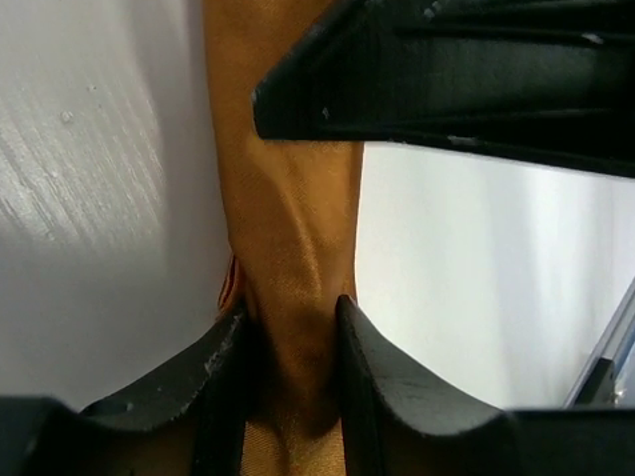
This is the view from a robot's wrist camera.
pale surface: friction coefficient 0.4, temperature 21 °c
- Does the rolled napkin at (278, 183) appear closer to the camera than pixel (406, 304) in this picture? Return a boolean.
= True
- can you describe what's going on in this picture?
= a black gripper at the bottom is pinching a strip of orange-brown cloth over a pale surface. another black, pointed piece reaches in from the upper right, over the cloth. part of something else shows at the right edge, but it's not clear what it is.
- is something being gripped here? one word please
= yes
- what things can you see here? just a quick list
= orange-brown cloth, black gripper fingers, black pointed piece, pale surface
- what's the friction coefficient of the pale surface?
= the pale surface's friction coefficient is 0.4.
